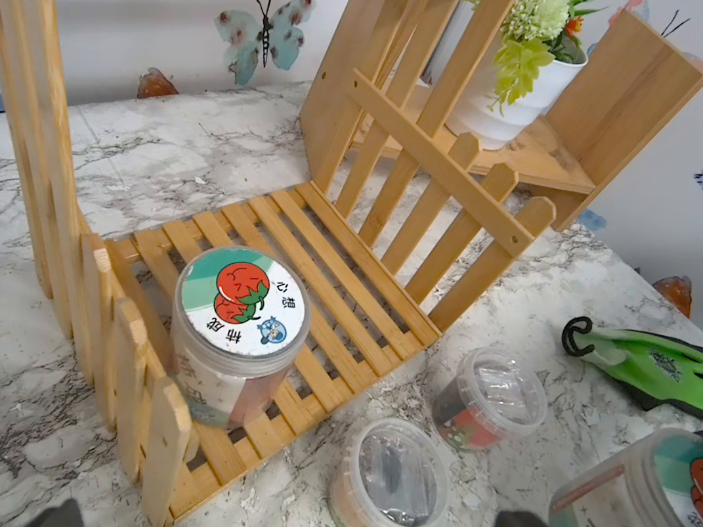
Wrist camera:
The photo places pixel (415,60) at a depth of 36.8 cm.
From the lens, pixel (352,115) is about 43.2 cm away.
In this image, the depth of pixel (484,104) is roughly 51.0 cm.
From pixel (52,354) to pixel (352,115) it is 32.3 cm.
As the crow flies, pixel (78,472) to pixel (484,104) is 49.4 cm.
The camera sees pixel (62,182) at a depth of 16.9 cm.
